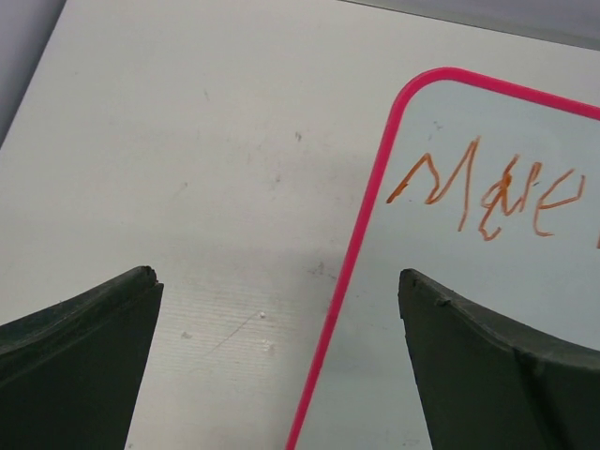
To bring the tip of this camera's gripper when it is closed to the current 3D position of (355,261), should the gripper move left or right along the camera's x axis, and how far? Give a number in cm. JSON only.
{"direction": "right", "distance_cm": 4.0}

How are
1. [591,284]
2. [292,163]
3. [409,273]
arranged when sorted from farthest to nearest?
[292,163], [591,284], [409,273]

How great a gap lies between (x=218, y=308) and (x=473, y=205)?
24.9cm

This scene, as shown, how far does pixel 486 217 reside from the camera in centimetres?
22.3

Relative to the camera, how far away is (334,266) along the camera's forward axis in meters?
0.410

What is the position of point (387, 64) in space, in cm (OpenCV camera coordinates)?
(11.1, -20.4, 52.0)

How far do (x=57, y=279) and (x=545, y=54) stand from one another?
2.159 feet

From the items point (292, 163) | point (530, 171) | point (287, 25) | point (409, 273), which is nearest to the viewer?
point (409, 273)

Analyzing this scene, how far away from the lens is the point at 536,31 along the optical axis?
593 millimetres

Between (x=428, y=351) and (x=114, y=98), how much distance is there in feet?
1.474

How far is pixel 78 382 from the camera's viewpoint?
92 millimetres

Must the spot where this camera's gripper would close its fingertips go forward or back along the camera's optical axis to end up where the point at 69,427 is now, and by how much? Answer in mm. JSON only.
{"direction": "back", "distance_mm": 61}

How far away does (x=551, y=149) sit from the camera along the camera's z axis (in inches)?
8.39

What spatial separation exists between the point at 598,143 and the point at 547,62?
42.6 centimetres

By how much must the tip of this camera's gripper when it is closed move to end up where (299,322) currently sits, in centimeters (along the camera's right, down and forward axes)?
(0.8, 7.4, 23.5)

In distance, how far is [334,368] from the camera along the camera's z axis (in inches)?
9.90

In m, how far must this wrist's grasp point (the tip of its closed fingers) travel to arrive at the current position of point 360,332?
0.114

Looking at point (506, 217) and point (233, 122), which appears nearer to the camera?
point (506, 217)

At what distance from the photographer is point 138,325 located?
127 mm

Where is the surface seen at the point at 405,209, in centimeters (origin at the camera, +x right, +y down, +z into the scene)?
(5.6, -0.8, 21.8)

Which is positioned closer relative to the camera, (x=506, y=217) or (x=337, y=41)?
(x=506, y=217)

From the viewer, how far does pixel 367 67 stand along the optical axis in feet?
1.684

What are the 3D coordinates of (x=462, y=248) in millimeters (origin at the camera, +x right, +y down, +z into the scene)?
(91, 13, 228)

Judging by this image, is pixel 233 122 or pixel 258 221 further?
pixel 233 122

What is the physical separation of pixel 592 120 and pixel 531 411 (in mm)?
200

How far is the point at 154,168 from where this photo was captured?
424 mm

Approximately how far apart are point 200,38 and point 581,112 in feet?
1.405
